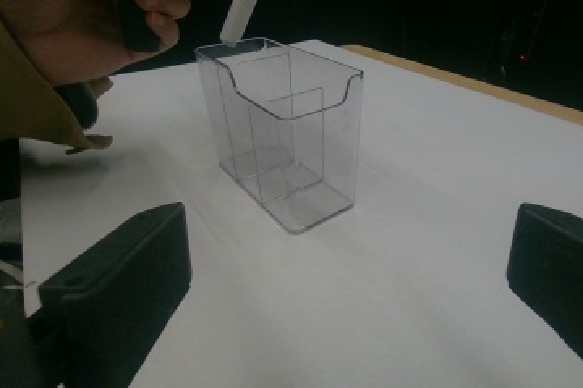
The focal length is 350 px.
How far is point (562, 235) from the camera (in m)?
0.073
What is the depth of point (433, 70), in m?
0.609
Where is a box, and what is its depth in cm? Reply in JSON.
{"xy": [261, 125], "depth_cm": 21.2}
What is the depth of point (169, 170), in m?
0.317
